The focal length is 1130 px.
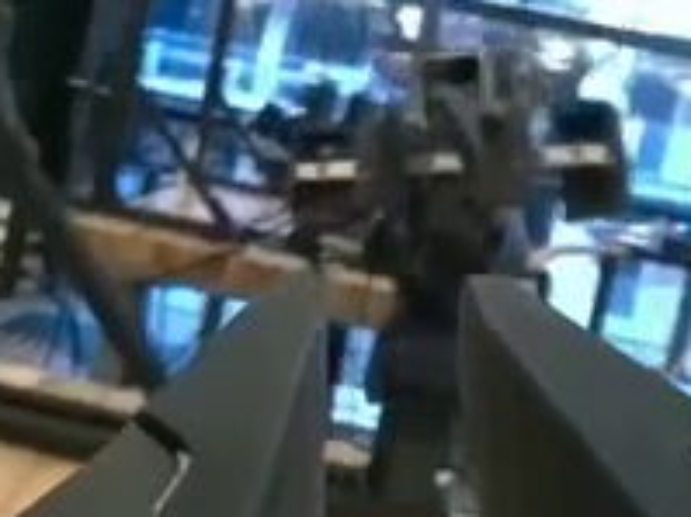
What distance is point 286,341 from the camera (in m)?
0.088

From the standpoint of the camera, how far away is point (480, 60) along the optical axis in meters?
0.638

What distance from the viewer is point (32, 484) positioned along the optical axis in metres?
0.739

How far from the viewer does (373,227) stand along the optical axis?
611 mm

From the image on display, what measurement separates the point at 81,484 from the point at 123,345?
0.741 metres

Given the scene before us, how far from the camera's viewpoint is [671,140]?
486.6 cm

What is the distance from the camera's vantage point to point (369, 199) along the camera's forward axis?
0.610 meters

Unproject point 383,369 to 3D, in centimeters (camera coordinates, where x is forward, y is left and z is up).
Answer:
(76.9, -2.5, -7.3)

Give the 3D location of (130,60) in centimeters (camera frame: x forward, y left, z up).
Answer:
(255.4, 49.6, 45.6)

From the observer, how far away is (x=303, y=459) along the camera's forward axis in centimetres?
7.6

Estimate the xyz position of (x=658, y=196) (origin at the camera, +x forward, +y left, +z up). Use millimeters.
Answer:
(4886, -1335, 276)

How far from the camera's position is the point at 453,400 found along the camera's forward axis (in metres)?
0.780

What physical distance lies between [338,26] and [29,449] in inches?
164.67

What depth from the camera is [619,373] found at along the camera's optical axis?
0.280 ft
